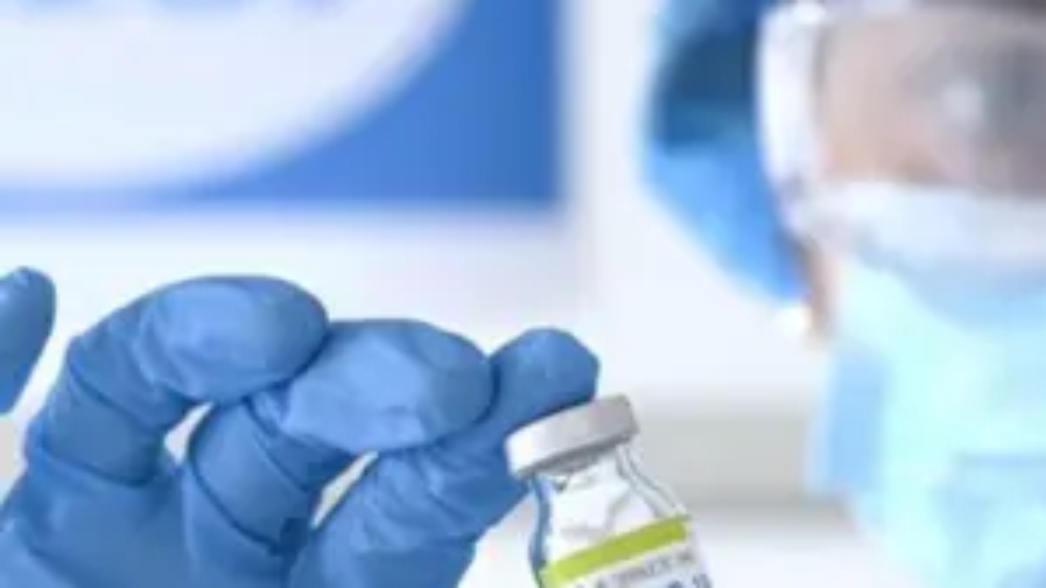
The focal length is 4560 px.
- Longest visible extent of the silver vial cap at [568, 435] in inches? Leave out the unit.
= 0.6
